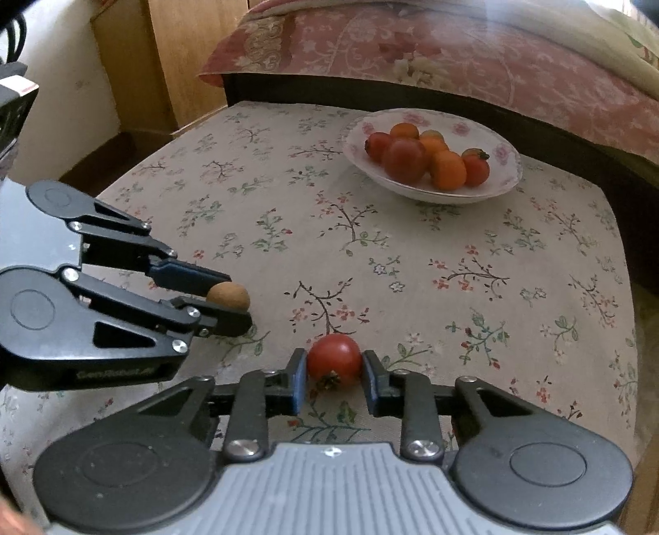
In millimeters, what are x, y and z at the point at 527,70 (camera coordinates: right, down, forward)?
(225, -248, 233)

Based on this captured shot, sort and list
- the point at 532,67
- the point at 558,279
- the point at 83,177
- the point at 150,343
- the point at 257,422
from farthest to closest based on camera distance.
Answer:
the point at 83,177 → the point at 532,67 → the point at 558,279 → the point at 150,343 → the point at 257,422

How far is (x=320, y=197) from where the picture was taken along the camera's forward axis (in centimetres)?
26.7

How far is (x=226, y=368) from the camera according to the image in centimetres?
17.4

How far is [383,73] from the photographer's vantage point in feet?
1.065

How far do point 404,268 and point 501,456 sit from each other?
17.1 centimetres

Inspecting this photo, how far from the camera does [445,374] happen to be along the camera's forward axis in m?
0.163

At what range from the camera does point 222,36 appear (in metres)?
0.652

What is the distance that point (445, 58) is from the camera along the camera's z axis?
0.908 ft

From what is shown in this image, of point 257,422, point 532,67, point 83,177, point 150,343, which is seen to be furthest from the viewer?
point 83,177

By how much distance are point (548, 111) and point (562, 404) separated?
31.3 cm

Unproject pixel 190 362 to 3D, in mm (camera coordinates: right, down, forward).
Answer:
(-89, 49, 176)

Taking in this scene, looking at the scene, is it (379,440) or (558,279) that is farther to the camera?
(558,279)

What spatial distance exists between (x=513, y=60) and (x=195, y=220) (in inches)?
15.43

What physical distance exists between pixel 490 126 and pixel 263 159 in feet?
0.905

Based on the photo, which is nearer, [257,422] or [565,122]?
[257,422]

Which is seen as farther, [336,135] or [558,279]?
[336,135]

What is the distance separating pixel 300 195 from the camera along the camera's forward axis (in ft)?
0.891

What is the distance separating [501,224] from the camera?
0.235m

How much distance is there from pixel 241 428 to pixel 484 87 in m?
0.395

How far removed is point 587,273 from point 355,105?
358mm

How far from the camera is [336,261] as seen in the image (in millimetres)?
220

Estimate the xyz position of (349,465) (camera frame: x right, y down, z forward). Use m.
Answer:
(0.003, 0.035, 0.053)
